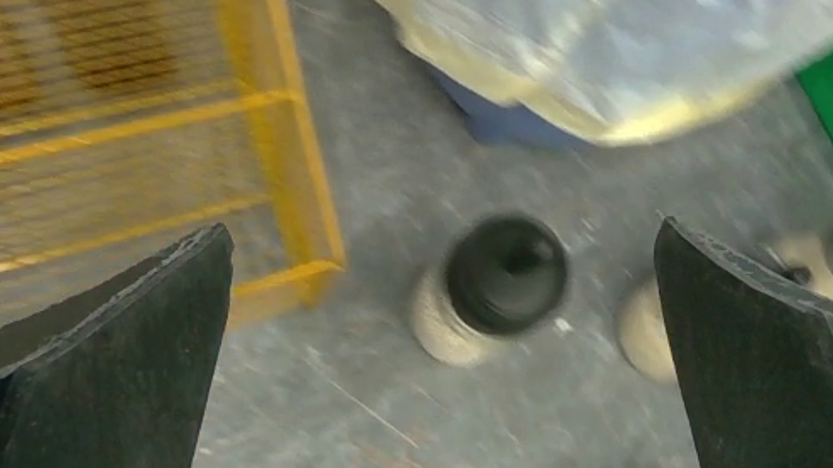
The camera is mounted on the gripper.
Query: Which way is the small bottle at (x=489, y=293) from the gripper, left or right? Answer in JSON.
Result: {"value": "right"}
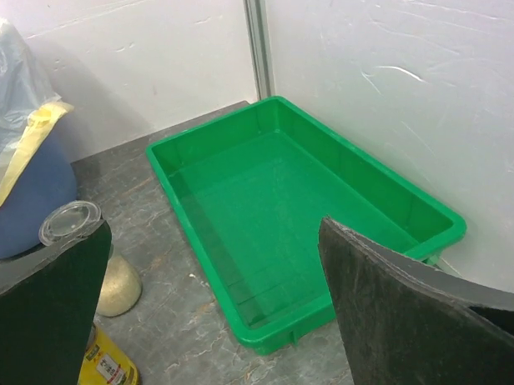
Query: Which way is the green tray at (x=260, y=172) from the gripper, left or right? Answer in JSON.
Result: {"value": "right"}
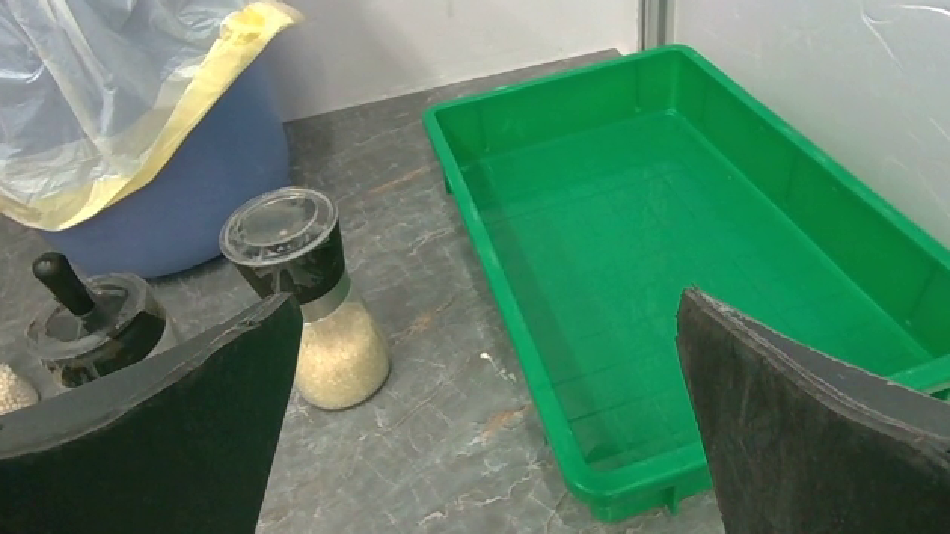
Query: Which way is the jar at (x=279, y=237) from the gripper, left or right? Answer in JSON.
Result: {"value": "left"}
